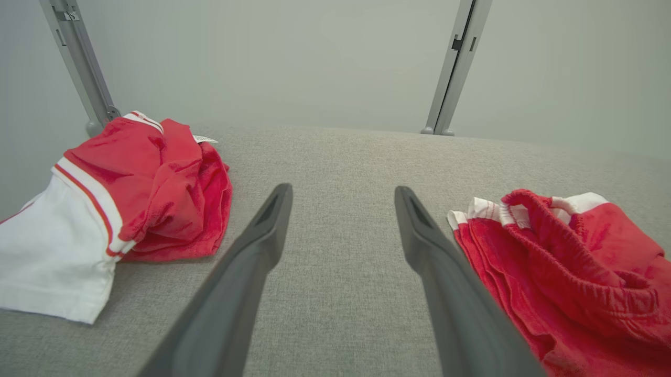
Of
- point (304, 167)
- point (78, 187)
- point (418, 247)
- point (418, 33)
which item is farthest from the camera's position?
point (418, 33)

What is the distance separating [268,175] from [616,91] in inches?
40.51

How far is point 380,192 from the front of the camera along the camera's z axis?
28.2 cm

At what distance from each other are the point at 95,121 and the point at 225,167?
63.4 cm

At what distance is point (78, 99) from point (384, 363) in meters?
0.848

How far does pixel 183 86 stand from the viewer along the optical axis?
0.724 m

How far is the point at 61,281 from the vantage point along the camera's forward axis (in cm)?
16.6

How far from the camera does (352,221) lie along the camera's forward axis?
24.5cm

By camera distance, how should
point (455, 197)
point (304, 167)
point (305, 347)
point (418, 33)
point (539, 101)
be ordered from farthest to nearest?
point (539, 101), point (418, 33), point (304, 167), point (455, 197), point (305, 347)

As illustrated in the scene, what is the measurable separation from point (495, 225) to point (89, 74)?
983mm

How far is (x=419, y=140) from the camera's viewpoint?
417mm

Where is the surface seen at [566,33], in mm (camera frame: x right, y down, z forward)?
(605, -384, 631)

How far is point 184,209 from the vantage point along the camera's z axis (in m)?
0.186

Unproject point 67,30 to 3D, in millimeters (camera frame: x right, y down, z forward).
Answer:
(-670, -378, 600)

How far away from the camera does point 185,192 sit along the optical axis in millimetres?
191

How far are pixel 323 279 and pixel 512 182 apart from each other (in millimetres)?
274

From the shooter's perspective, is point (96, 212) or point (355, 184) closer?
point (96, 212)

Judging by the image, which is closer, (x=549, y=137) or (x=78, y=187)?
(x=78, y=187)

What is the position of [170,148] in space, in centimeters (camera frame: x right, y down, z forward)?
(-17.3, -3.4, 26.8)

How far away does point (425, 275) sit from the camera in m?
0.077

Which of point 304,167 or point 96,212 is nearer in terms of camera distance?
point 96,212

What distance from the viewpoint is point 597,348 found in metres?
0.147

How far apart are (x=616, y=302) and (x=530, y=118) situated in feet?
2.662
